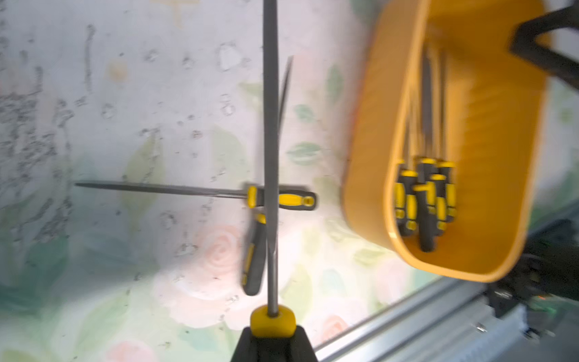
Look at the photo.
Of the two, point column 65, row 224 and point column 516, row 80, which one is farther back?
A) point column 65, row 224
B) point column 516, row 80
B
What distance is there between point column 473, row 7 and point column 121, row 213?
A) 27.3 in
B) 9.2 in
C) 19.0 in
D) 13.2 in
D
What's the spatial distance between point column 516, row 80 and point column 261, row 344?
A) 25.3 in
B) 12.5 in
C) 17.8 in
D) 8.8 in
B
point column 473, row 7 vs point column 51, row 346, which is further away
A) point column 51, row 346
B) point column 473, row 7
B
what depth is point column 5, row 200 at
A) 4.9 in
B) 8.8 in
A
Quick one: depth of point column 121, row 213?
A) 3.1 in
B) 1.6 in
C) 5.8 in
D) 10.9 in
C
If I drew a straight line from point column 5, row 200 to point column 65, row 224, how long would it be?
1.3 in
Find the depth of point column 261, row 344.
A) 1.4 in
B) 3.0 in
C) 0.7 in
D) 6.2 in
B
